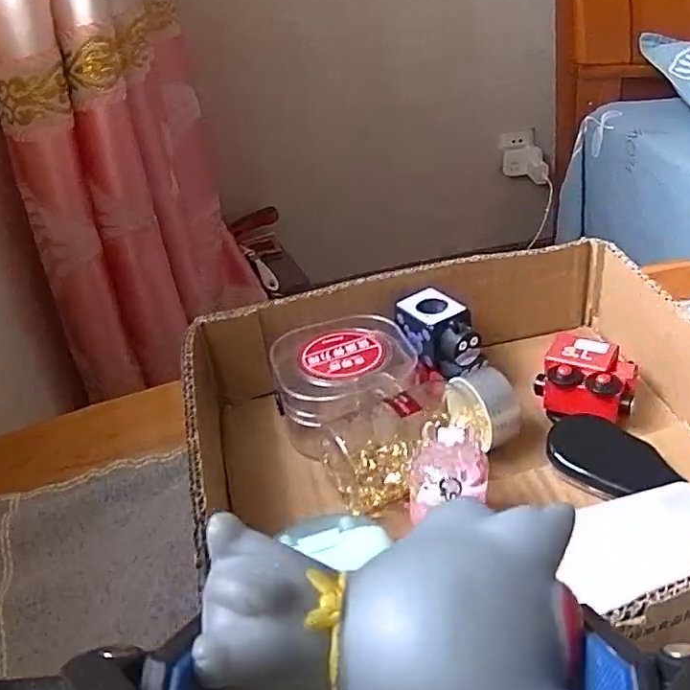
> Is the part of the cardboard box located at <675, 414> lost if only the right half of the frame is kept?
no
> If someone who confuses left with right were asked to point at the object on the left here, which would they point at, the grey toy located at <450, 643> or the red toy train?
the red toy train
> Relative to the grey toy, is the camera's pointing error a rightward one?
no
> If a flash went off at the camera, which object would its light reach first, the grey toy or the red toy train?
the grey toy
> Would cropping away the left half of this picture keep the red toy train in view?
yes
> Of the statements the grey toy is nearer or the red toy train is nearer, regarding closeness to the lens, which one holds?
the grey toy is nearer
